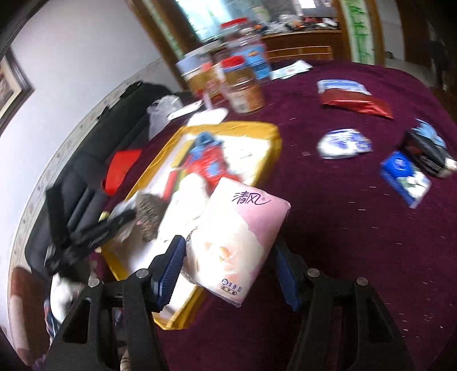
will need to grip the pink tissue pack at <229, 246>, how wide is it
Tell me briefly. The real-world width of the pink tissue pack at <229, 246> is close to 1.9 in.
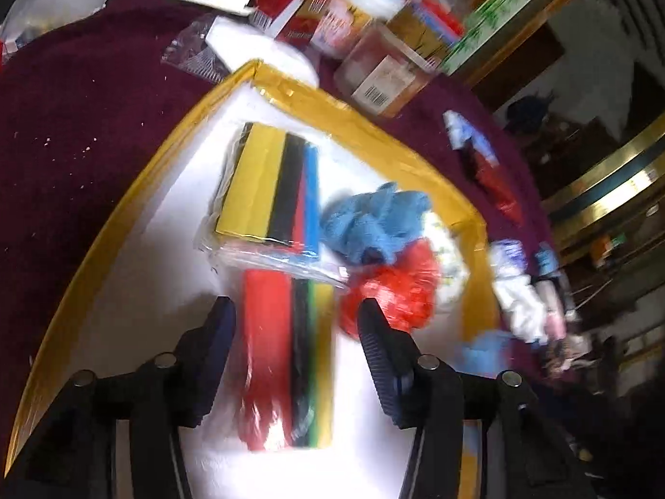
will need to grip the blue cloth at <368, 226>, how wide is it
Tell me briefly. The real-world width of the blue cloth at <368, 226> is close to 1.6 in.
